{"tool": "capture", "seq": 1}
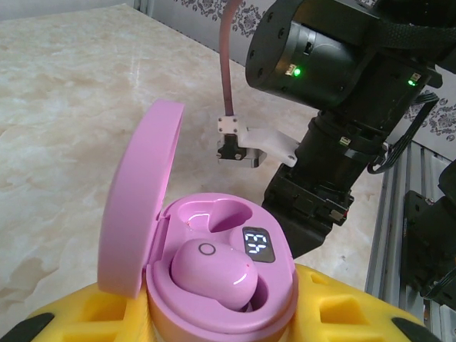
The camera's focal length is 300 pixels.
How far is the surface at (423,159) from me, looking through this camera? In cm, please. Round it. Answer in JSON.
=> {"result_cm": 63}
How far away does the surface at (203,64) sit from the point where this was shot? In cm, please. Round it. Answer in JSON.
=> {"result_cm": 63}
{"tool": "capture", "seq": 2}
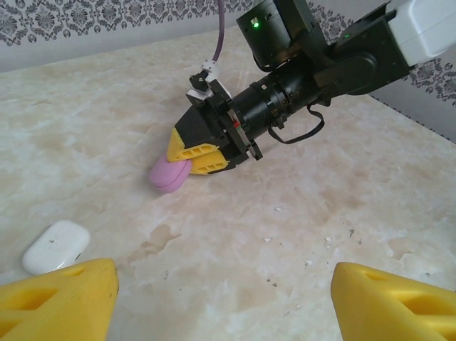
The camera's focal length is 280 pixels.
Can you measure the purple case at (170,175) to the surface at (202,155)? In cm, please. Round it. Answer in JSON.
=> {"result_cm": 5}
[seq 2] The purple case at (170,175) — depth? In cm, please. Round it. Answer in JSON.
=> {"result_cm": 33}
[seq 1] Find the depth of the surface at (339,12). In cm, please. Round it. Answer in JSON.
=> {"result_cm": 17}
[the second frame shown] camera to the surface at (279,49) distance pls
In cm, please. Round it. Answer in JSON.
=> {"result_cm": 29}
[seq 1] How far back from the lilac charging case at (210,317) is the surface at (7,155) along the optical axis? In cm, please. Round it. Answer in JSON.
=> {"result_cm": 26}
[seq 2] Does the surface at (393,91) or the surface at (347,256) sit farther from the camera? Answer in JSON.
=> {"result": "surface at (393,91)"}
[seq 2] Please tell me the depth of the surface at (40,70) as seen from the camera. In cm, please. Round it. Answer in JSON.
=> {"result_cm": 50}
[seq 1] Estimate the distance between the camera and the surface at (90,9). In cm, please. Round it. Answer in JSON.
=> {"result_cm": 67}
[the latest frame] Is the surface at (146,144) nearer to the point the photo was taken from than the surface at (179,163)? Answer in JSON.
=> {"result": false}
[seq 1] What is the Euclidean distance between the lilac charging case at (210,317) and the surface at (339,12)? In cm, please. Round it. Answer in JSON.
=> {"result_cm": 18}
